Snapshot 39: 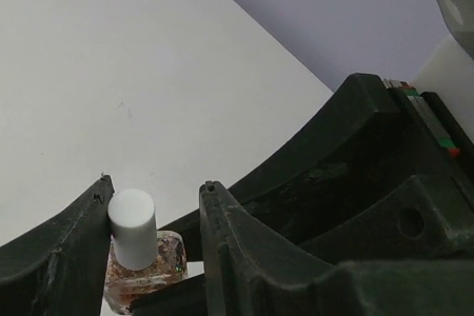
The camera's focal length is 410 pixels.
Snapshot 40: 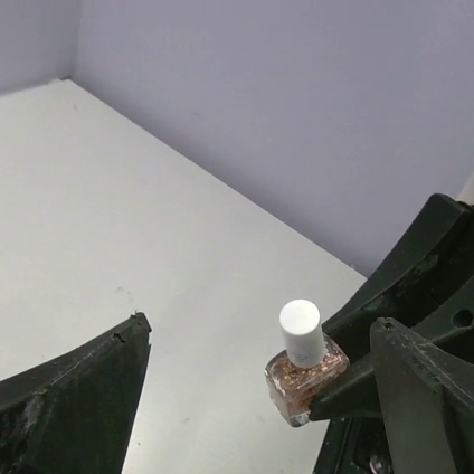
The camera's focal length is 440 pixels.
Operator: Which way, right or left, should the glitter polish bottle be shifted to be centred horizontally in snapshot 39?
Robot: right
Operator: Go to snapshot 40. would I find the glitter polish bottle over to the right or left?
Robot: right
